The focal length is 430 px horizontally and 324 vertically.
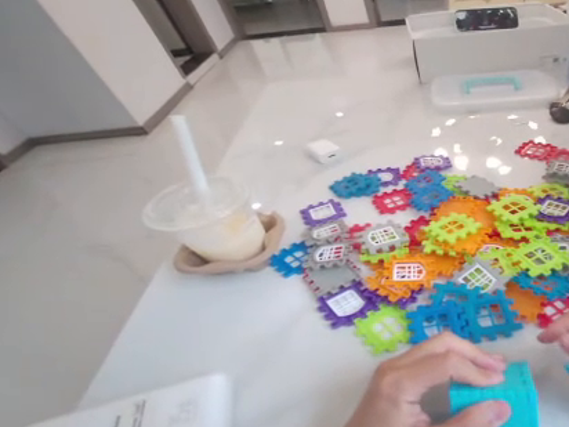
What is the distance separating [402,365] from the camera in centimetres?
28.7

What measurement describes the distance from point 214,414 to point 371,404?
0.15m

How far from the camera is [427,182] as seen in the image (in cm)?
55.0

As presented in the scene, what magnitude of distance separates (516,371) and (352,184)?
0.40 metres

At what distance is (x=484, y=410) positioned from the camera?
9.69 inches

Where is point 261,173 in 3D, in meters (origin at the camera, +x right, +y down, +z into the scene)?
(-0.027, -0.084, 0.712)

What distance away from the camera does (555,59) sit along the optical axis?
0.74 m

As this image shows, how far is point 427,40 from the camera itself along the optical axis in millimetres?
889

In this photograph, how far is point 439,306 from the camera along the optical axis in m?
0.40

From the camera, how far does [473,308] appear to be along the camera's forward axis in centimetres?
37.5

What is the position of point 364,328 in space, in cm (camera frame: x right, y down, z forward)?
(7.8, 14.3, 42.2)

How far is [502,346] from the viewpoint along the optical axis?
1.163ft

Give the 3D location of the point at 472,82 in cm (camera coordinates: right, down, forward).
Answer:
(36.6, -34.8, 77.0)

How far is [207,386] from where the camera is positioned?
41.3 cm
